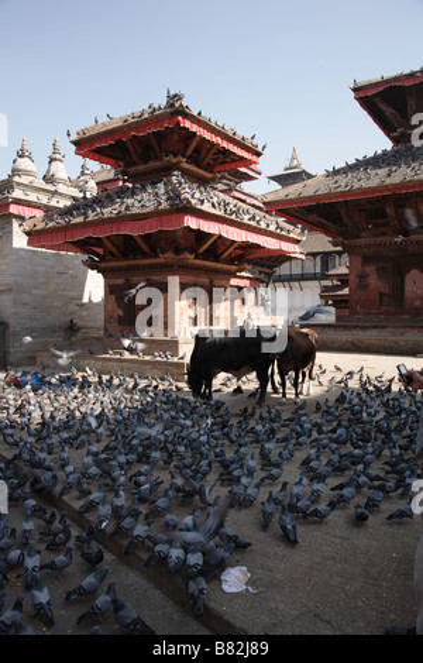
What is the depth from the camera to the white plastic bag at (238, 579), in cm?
310.5
